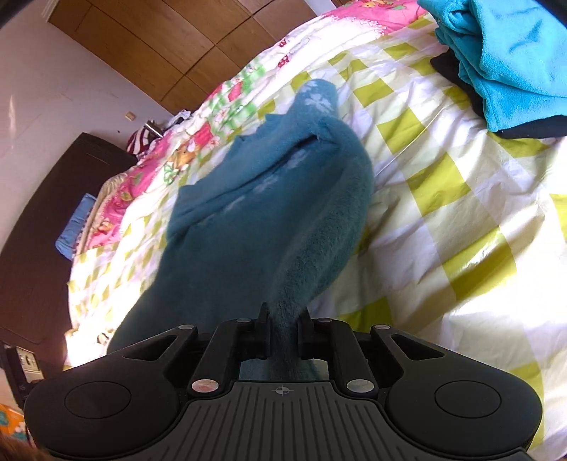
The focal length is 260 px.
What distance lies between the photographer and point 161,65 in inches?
71.37

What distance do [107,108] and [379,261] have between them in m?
2.368

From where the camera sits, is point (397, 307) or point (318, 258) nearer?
point (318, 258)

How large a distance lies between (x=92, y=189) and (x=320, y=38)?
139.1 cm

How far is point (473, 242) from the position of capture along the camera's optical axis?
0.165 meters

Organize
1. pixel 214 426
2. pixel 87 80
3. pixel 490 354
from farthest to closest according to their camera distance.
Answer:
pixel 87 80 > pixel 490 354 > pixel 214 426

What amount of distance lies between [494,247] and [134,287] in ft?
2.416

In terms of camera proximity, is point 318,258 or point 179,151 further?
point 179,151

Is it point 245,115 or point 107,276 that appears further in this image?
point 107,276

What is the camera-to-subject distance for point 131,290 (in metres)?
0.627

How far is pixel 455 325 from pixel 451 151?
0.173 m

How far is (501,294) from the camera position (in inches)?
5.18

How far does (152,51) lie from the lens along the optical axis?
5.515 ft

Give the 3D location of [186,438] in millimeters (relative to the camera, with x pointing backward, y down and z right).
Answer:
(-39, 38, -19)

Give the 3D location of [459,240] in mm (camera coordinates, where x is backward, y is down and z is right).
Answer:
(-177, -4, 138)

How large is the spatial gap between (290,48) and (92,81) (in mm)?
1966

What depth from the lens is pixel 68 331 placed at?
32.89 inches

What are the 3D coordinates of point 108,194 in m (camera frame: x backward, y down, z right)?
(-1.141, -0.266, -0.916)

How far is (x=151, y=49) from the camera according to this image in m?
1.661

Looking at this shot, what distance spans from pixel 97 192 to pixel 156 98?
1.443m

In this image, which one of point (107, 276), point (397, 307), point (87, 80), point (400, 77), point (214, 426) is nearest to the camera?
point (214, 426)

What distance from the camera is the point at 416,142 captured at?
10.08 inches

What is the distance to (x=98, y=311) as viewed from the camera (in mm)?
767
